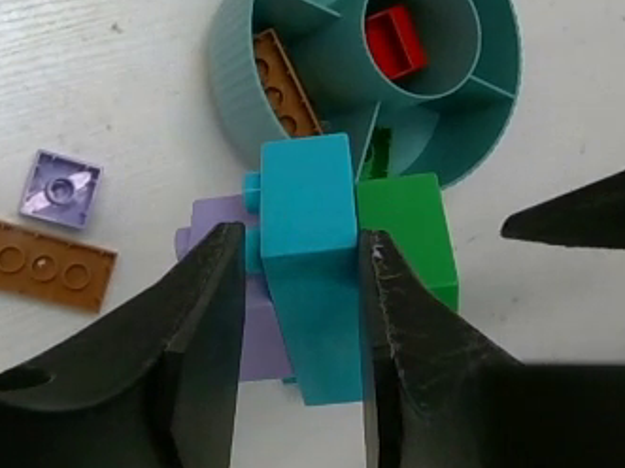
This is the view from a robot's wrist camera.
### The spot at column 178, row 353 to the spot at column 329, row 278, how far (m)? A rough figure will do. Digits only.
0.07

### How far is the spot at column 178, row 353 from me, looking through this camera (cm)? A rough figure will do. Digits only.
9

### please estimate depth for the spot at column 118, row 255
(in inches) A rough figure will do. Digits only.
15

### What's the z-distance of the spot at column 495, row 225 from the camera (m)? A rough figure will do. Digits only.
0.49

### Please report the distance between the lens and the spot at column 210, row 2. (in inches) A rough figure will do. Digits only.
16

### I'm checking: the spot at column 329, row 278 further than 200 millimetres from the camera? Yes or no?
no

